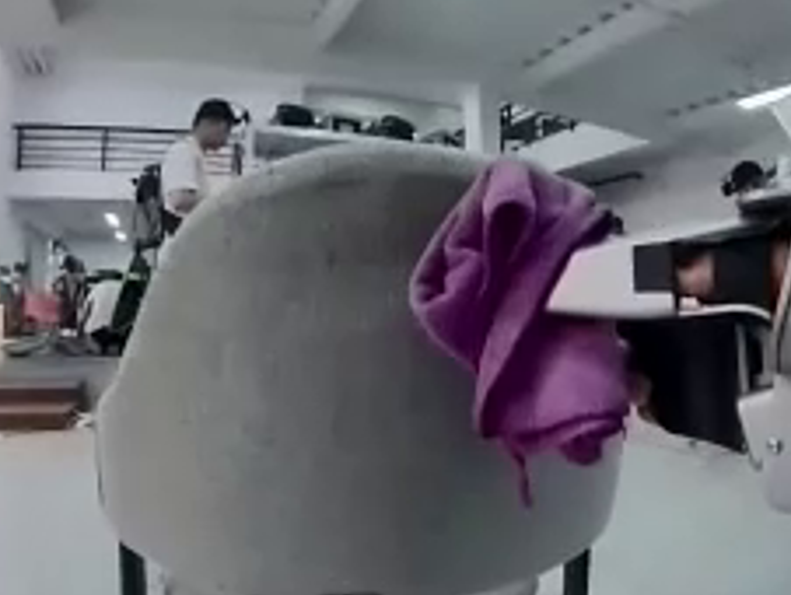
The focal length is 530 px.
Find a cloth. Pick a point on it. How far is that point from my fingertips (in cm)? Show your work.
Where the fingertips would meet: at (381, 574), depth: about 11.0 cm
Cloth: at (519, 313), depth: about 22.5 cm
Forward = object depth - fingertip depth = 22.5 - 11.0 = 11.5 cm
Right of the fingertips: about 6.8 cm
Down from the fingertips: about -6.1 cm
Total distance = sqrt(forward^2 + right^2 + down^2) = sqrt(11.5^2 + 6.8^2 + (-6.1)^2) = 14.7 cm
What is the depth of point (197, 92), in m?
5.93
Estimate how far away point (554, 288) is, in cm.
22.0
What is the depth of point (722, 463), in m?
2.38
